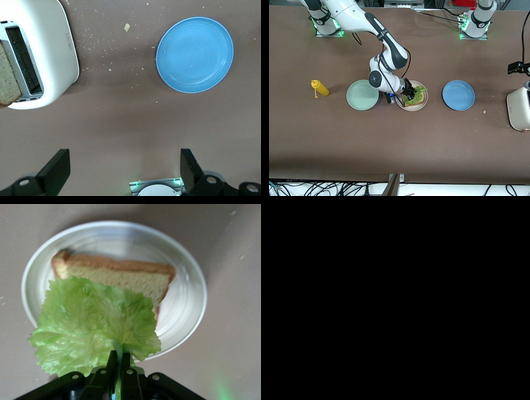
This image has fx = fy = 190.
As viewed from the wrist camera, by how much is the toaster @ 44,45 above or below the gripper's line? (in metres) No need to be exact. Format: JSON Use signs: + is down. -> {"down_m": -0.11}
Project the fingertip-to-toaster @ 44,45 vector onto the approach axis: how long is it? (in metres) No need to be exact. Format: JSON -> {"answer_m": 0.19}
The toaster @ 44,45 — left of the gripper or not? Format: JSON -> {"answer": true}
